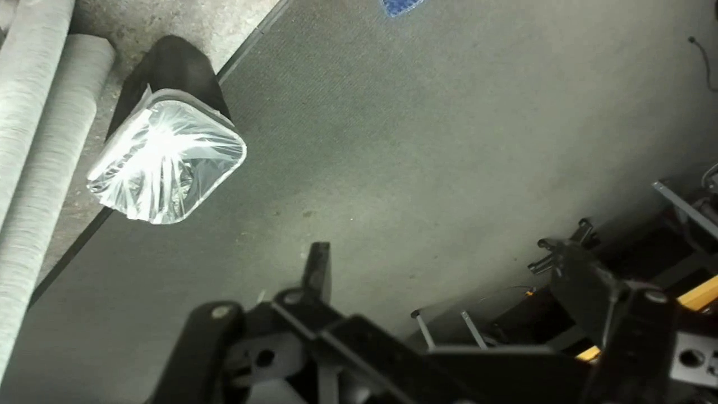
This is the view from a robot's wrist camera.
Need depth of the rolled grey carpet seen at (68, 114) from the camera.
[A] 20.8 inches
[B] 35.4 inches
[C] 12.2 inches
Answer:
[B]
